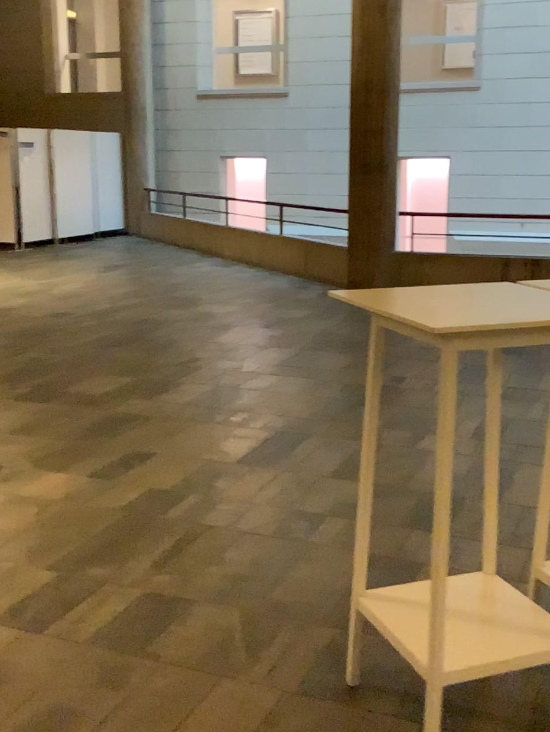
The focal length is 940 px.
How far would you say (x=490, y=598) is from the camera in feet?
8.93

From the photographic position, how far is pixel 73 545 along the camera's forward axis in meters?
3.79

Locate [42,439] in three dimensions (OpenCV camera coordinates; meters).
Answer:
(-1.23, 0.39, 5.01)

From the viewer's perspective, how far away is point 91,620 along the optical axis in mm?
3199

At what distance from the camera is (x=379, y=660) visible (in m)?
2.85

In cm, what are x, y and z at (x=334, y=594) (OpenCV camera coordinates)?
(22, 82, 342)

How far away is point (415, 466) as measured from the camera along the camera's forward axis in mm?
4613

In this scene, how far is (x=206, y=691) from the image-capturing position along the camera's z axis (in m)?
2.80

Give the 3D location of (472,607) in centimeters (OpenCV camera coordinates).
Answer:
(55, 67, 265)

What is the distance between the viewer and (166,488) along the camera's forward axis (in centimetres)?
440

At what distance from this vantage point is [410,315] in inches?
91.7

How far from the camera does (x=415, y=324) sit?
2305 mm
